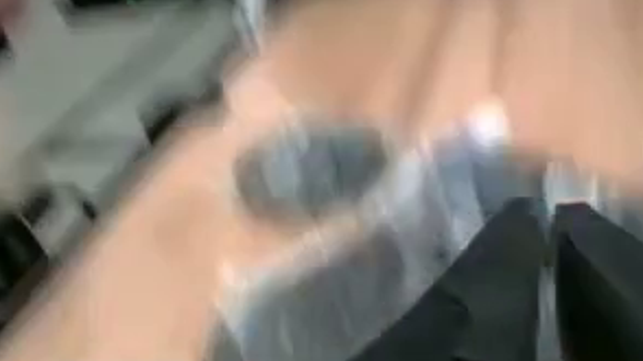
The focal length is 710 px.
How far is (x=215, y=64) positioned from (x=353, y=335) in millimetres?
362

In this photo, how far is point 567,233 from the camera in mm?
90

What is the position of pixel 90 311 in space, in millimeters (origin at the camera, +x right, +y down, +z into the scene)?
(-110, 63, 388)

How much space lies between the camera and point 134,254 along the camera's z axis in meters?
0.417

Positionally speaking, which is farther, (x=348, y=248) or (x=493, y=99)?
(x=493, y=99)

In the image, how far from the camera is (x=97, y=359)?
0.357 metres

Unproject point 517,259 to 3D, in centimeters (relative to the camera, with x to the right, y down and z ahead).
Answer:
(2.3, 0.9, 8.1)

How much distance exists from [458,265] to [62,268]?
0.380 metres

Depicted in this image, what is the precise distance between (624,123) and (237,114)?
267 millimetres

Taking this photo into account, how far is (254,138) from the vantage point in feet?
1.576

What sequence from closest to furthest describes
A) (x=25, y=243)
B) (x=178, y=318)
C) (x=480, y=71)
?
1. (x=178, y=318)
2. (x=25, y=243)
3. (x=480, y=71)

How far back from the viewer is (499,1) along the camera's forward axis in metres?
0.537

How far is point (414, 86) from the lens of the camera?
0.468m

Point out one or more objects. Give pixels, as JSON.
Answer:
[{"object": "travel size toiletries", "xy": [490, 200]}]

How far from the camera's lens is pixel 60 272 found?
0.424 m

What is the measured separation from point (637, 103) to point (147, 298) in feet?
0.912

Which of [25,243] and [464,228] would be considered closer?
[464,228]

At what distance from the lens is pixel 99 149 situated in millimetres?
535
